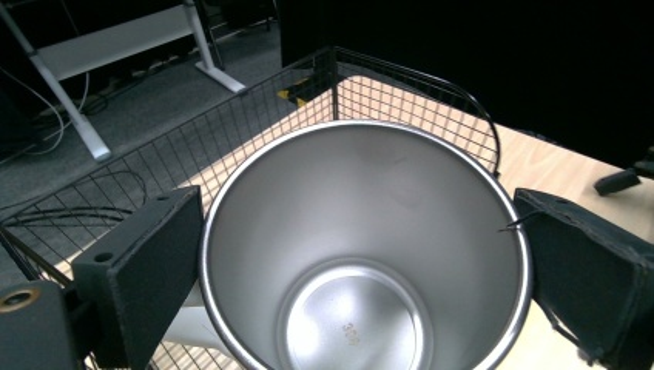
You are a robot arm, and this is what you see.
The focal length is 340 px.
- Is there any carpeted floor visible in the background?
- Yes, grey carpet.
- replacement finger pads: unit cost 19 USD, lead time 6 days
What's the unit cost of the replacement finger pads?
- The replacement finger pads cost 19 USD each.
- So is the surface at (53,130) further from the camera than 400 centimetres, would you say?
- nope
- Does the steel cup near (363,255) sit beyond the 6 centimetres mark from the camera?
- yep
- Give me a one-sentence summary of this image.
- A gripper's two dark jaws are on either side of an open metal cup, with a black wire basket and a light wood surface behind it.
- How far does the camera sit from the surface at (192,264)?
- Depth: 8.6 centimetres.
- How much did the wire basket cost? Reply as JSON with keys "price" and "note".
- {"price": null, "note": "can't tell from the photo"}
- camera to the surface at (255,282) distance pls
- The camera is 10.3 centimetres from the surface at (255,282).
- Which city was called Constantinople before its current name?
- Istanbul
